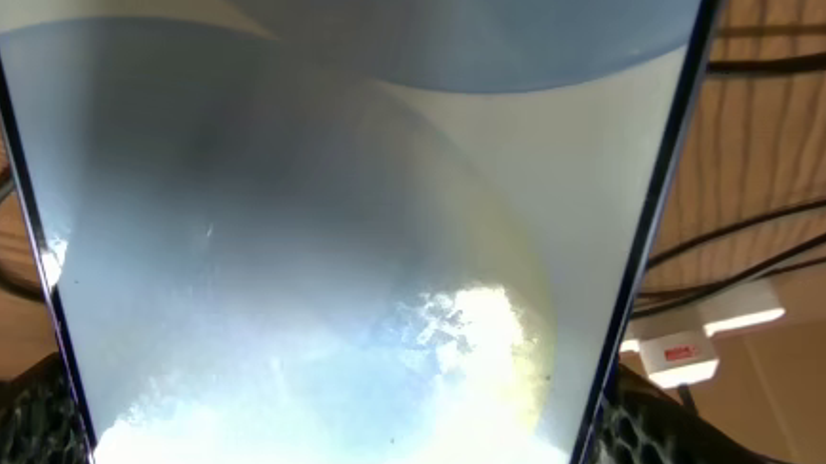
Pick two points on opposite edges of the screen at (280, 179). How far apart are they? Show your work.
Physical size ≈ 7.5 cm
Opposite edges: (17, 175), (668, 186)
Size in the image = sqrt((668 - 17)^2 + (186 - 175)^2) = 651 px
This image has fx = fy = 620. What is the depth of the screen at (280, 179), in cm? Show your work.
Distance = focal length * physical size / size in the image = 620 * 7.5 / 651 = 7.1 cm
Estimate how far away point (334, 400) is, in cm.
8.7
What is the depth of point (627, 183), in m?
0.07
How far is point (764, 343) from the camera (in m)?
0.80
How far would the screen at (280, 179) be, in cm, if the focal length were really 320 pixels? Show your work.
Distance = focal length * physical size / size in the image = 320 * 7.5 / 651 = 3.7 cm
